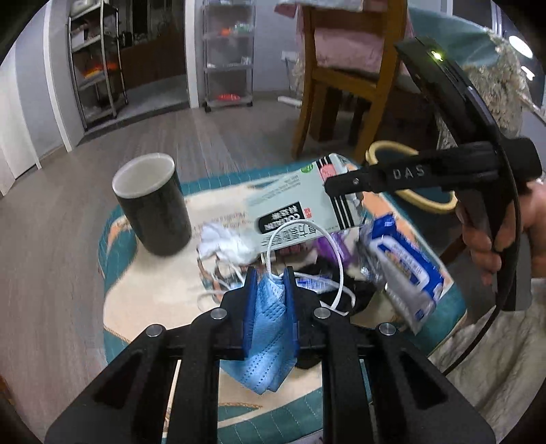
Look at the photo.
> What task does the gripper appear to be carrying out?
Picking up items from a pile
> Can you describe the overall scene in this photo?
A gripper with dark fingers reaches over a pile of mixed items, including crumpled packaging and a light blue piece of material, on a cream and teal patterned rug. A dark cylindrical container stands to the left of the pile, and a hand holds a black handheld device on the right. Behind them are a grey-brown floor, a wooden chair and some shelving racks.
> Tell me the distance from the viewpoint to the rug located at (143, 301).
0.213 metres
> Determine whether pixel (243, 103) is located at a distance greater than 3.2 metres from the camera.
no
> Please report the distance between the lens and pixel (301, 99).
1.440 metres
> When you look at this picture and think about how far things are from the camera, which would you say is nearer, pixel (177, 290) or the black cup located at (152, 204)?
the black cup located at (152, 204)
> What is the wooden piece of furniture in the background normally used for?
Sitting on
